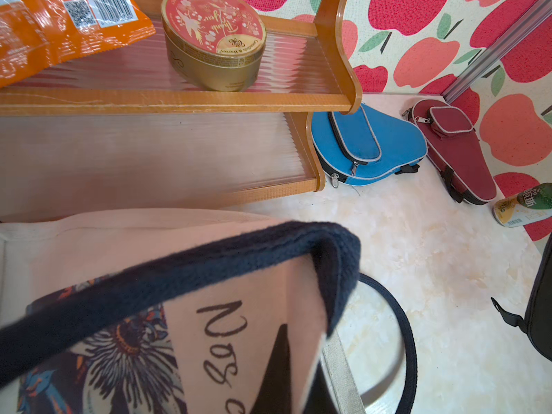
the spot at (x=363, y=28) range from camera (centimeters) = 45.1
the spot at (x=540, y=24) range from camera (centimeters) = 50.7
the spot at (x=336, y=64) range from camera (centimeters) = 30.0
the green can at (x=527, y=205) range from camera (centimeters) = 45.4
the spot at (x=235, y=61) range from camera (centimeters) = 21.5
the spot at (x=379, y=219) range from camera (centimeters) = 42.6
